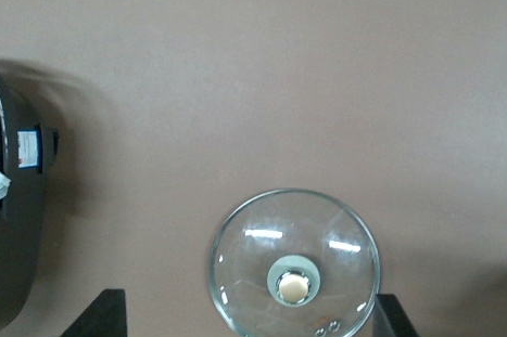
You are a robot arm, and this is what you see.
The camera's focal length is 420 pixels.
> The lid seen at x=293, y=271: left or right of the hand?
right
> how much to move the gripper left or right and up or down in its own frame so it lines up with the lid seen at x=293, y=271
right by 1.2 inches; down by 4.7 inches
